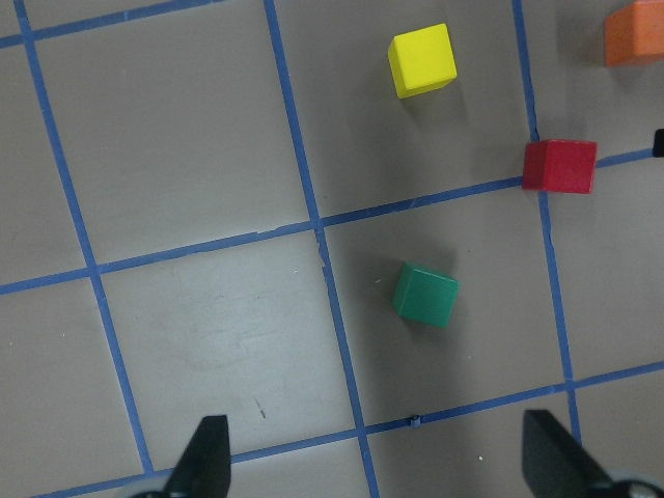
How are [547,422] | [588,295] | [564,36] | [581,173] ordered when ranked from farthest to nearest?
[588,295] > [564,36] > [581,173] > [547,422]

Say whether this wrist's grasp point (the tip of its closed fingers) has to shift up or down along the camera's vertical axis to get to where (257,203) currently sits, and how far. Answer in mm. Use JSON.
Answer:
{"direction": "up", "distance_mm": 105}

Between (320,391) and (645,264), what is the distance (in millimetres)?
387

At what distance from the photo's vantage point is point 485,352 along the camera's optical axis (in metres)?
0.535

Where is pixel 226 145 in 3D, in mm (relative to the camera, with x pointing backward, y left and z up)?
(-495, 113, 106)

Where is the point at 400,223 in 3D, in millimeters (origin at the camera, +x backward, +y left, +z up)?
(-512, -69, 26)

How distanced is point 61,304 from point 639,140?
0.640 meters

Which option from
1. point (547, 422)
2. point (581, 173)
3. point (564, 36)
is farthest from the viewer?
point (564, 36)

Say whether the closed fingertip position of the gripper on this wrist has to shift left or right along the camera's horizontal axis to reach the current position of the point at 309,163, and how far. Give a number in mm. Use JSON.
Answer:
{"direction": "left", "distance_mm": 40}

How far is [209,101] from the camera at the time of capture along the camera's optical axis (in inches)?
19.20

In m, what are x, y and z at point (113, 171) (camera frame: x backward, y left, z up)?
(-0.494, 0.229, 0.079)

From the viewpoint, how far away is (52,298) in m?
0.509

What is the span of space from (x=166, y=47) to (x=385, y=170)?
25.3cm

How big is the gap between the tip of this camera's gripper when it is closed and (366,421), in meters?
0.405

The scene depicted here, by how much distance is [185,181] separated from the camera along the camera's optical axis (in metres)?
0.498

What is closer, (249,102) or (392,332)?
(249,102)

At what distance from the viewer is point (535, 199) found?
1.686ft

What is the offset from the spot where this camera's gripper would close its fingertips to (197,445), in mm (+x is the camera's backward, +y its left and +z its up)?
(35, 48, 7)

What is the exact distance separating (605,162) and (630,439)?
32.3 centimetres

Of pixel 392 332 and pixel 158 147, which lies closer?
pixel 158 147

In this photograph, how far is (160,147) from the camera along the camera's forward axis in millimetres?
492

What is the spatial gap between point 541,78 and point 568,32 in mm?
52

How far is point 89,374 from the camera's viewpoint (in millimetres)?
521

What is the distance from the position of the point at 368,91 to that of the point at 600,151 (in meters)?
0.255

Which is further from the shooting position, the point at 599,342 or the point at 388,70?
the point at 599,342

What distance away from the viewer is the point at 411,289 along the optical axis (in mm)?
474

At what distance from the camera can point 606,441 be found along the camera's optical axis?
1.823 feet
